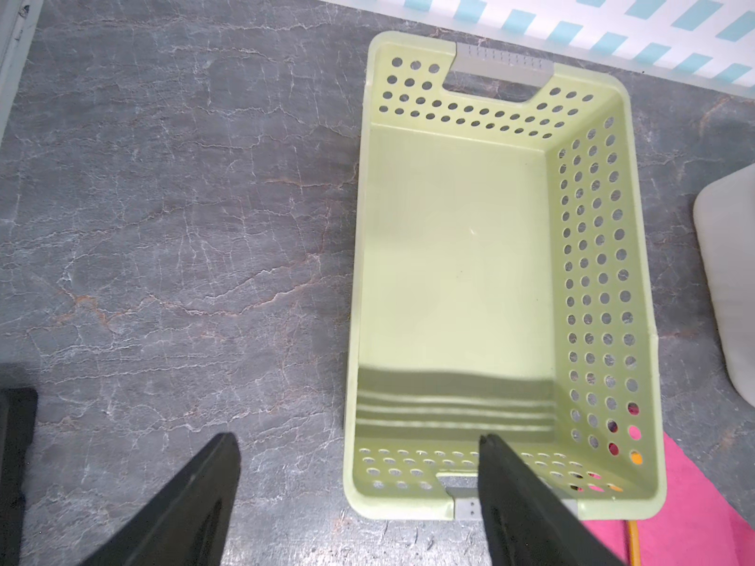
Q: What distance is the basket located at x=502, y=323 from the robot's fingertips?
A: about 23.7 cm
